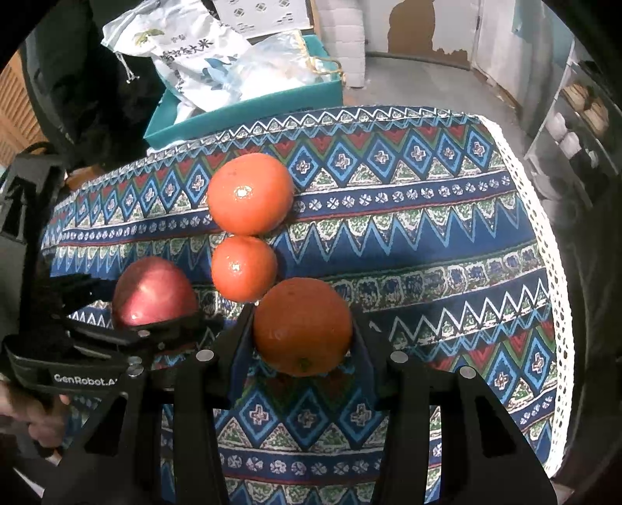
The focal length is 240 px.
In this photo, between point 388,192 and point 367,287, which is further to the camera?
point 388,192

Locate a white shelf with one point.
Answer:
[575,128]

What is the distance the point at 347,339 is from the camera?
98 millimetres

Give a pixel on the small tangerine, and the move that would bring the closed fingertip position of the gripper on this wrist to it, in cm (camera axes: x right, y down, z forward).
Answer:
[244,268], offset (-3.6, -2.6, 1.7)

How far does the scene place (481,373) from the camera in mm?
117

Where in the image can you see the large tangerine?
(251,193)

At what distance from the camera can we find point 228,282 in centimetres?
14.7

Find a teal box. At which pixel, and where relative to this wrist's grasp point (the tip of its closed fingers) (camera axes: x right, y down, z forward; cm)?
(249, 109), offset (-8.0, -25.4, 18.6)

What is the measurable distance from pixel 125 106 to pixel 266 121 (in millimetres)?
501

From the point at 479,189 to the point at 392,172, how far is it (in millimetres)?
85

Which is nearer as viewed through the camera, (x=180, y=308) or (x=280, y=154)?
(x=180, y=308)

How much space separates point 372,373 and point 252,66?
0.438m

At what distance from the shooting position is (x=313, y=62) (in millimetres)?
267

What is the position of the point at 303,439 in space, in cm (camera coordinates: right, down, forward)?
(0.2, 12.7, 12.6)

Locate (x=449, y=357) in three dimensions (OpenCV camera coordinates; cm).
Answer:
(10.2, 7.3, 13.0)

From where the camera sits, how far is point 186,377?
6.3 cm

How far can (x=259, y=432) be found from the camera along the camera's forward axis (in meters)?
0.131

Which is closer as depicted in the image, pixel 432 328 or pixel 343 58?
pixel 432 328

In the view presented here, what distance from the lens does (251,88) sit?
32.9 cm

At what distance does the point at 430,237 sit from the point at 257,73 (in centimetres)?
36.9

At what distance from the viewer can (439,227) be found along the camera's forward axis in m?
0.170
